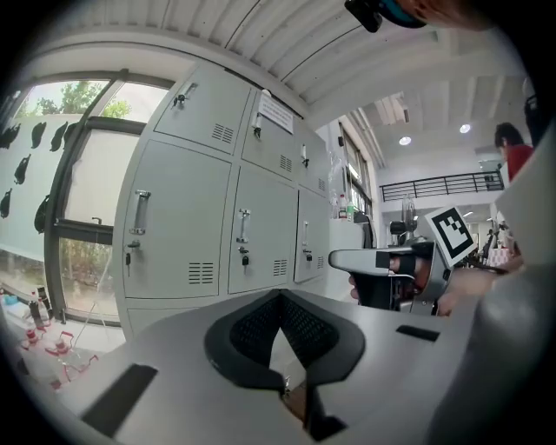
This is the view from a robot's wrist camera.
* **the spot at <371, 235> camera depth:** 203.0 centimeters
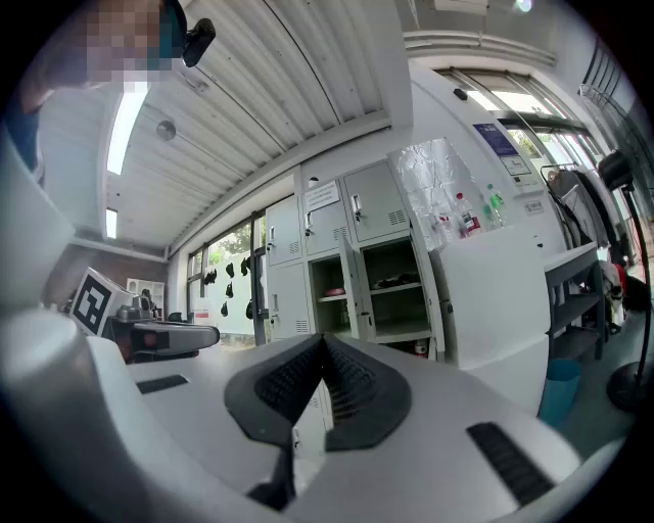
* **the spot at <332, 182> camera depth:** 88.0 centimeters
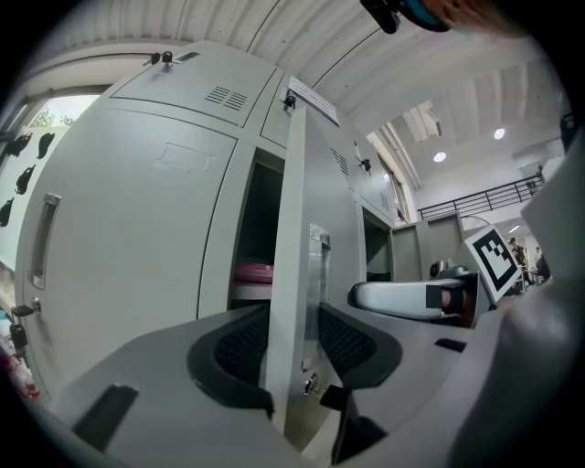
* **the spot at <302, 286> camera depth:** 8.4 centimeters
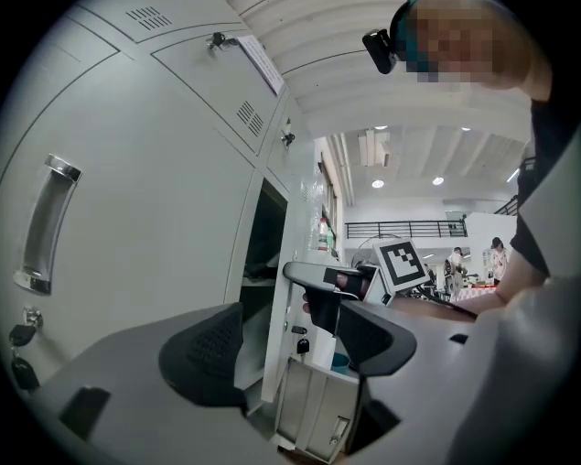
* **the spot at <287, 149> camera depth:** 37.7 centimeters
